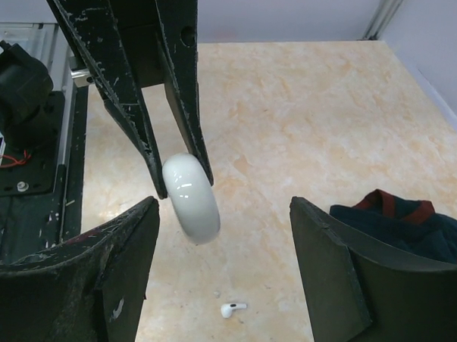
How far to go forward till I'm level with the white earbud at (x=227, y=309)?
Depth-wise, along the approach, the white earbud at (x=227, y=309) lies in front of the fingers by 0.012 metres.
